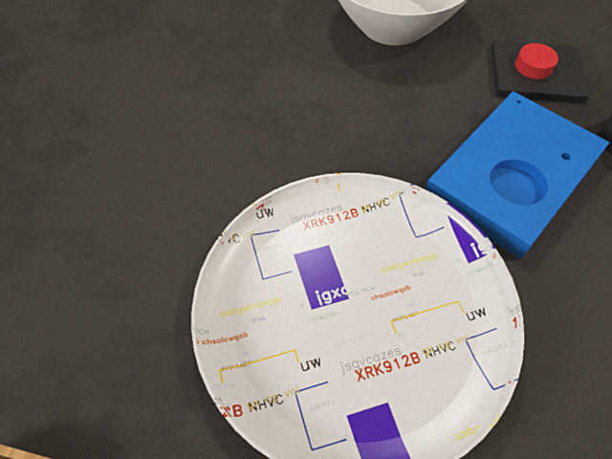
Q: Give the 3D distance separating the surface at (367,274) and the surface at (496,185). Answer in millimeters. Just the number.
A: 142
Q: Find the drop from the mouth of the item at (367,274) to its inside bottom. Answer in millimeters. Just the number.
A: 17
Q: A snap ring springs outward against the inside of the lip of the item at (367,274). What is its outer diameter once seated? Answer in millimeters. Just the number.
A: 235
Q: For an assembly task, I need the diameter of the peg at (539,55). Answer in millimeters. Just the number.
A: 37
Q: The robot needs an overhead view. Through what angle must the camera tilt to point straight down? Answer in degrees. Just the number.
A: 31
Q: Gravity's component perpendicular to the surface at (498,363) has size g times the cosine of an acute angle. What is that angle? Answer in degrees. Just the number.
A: 26
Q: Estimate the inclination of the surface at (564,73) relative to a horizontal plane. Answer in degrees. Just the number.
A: 0
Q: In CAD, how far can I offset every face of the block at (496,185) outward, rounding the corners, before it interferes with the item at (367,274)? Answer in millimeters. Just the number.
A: 8
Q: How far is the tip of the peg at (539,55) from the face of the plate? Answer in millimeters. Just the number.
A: 13
